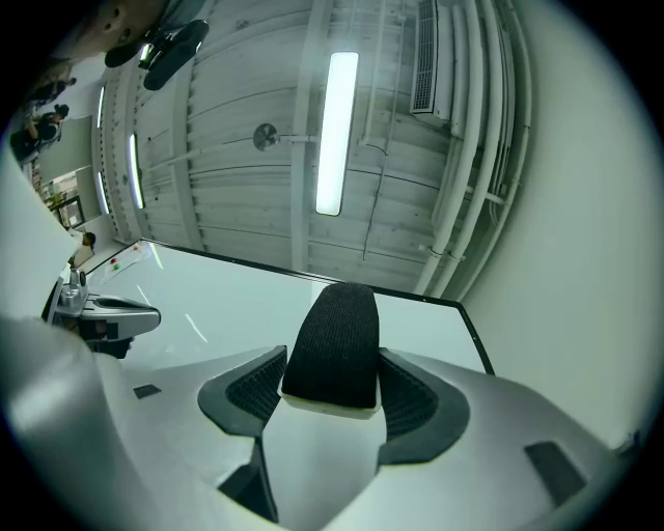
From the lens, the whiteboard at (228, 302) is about 10.0 in away.
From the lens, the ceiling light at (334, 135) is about 32.7 in away.
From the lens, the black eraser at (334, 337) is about 3.8 in away.
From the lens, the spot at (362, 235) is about 58.6 in away.
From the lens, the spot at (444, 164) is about 39.6 in away.
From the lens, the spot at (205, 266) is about 13.3 in away.
